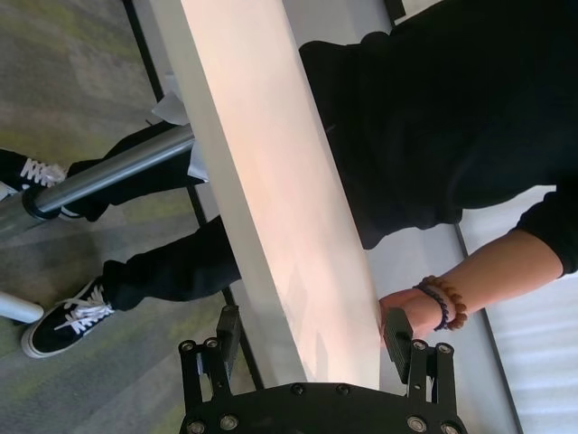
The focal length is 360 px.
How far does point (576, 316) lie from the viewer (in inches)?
45.75

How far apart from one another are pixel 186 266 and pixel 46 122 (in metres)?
0.643

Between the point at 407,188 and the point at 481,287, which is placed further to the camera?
the point at 407,188

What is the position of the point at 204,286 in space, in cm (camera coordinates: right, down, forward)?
(-18.9, 15.0, 79.6)

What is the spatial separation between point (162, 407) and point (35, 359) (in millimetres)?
431

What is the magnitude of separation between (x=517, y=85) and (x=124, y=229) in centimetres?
112.8

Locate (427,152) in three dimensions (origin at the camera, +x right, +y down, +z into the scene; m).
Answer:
(0.202, -0.097, 0.517)

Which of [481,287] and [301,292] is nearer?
[301,292]

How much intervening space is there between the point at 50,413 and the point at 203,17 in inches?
38.15

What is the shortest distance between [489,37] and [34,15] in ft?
4.155

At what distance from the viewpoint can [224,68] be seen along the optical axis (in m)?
0.190

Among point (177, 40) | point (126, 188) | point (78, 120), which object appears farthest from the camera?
point (78, 120)

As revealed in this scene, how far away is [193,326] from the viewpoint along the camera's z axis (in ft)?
4.422

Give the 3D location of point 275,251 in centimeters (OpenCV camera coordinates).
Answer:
(-0.7, 1.6, 17.7)

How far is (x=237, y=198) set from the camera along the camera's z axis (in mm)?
164

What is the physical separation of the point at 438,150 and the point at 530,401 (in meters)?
1.226

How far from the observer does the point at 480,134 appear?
1.560ft

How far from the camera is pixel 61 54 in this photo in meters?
1.131

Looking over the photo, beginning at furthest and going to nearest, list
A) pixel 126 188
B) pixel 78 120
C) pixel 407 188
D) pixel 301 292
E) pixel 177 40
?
pixel 78 120, pixel 126 188, pixel 407 188, pixel 301 292, pixel 177 40

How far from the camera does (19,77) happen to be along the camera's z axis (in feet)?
3.192

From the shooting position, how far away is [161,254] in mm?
832

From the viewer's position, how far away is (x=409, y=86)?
0.511 meters

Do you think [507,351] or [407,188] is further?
[507,351]
